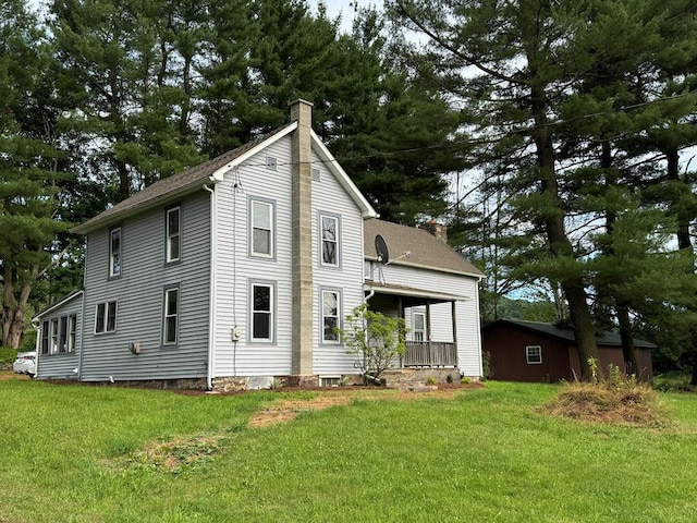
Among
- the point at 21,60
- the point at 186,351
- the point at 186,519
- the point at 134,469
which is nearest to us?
the point at 186,519

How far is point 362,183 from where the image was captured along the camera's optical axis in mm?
31688

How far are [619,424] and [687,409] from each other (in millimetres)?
5287

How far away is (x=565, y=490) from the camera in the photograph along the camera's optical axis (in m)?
6.61

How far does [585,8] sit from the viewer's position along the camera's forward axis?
2248cm

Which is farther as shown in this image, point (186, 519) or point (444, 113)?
point (444, 113)

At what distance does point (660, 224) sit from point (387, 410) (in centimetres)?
1516

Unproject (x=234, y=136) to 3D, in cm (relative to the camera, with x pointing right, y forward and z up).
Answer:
(-576, 3194, 632)

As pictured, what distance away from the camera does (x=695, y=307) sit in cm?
2347

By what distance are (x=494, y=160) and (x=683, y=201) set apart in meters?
7.44

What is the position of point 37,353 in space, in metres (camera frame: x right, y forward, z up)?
(-10.86, 22.03, -3.22)

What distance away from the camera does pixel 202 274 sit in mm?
15297

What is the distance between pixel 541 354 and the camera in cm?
3006

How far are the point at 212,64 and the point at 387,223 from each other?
15.5 meters

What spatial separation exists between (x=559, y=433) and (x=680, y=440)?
1.78 m

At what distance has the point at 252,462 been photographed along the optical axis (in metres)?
7.66

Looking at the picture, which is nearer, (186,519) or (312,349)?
(186,519)

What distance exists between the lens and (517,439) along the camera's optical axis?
29.6 ft

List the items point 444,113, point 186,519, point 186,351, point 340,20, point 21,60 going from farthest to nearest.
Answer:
point 340,20, point 21,60, point 444,113, point 186,351, point 186,519

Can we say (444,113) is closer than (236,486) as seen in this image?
No

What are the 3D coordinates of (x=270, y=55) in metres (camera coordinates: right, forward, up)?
(-4.01, 32.50, 10.64)

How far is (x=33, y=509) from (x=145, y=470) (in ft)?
4.97

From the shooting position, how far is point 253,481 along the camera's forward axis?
22.7 feet
